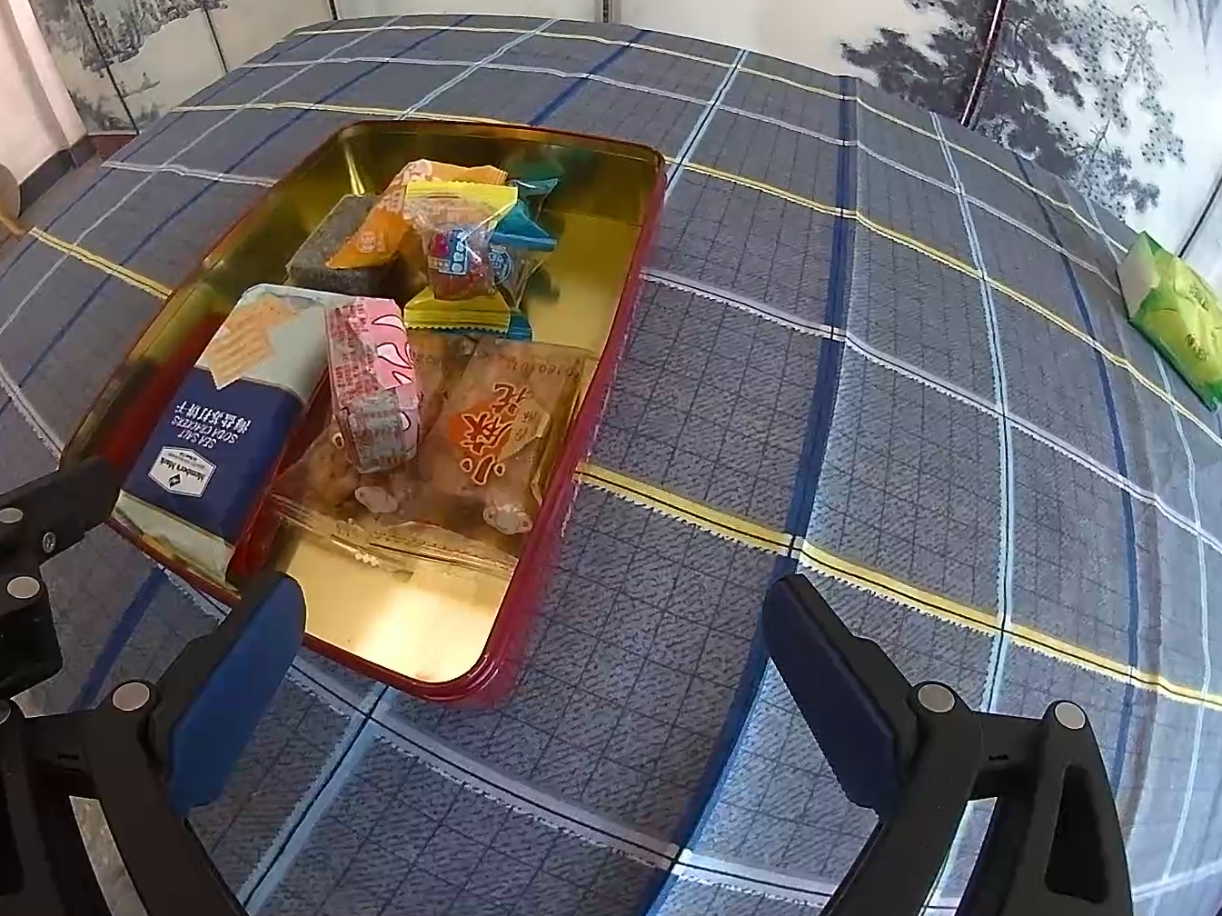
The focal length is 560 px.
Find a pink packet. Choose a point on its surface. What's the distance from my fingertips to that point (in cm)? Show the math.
Where the fingertips would meet: pixel (535, 570), depth ≈ 12.9 cm
Pink packet: pixel (370, 355), depth ≈ 16.3 cm
Ahead = object depth − fingertip depth = 16.3 − 12.9 = 3.4 cm
Right of the fingertips ≈ -4.9 cm
Down from the fingertips ≈ -5.5 cm
Total distance = √(ahead² + right² + down²) = √(3.4² + (-4.9)² + (-5.5)²) = 8.1 cm
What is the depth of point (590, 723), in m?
0.150
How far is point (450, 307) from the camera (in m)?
0.215
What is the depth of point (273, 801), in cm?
13.5
